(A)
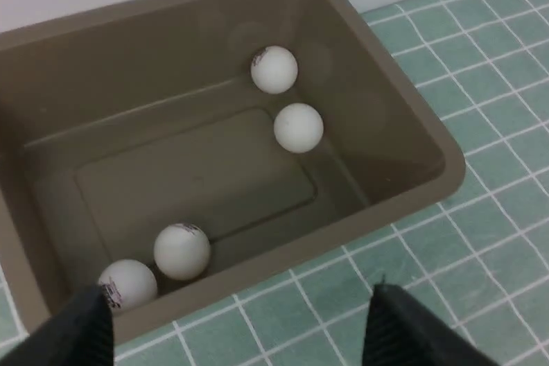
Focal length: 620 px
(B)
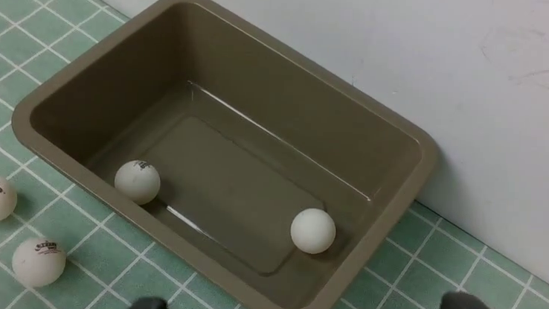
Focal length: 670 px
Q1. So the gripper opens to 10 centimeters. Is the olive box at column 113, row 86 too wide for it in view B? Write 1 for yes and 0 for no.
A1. 1

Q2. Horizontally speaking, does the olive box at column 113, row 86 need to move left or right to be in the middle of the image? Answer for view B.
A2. right

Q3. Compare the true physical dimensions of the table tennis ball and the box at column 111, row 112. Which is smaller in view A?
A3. table tennis ball

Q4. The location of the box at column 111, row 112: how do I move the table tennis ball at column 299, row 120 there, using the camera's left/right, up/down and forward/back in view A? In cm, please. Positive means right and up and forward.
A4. [-15.1, +0.9, +1.6]

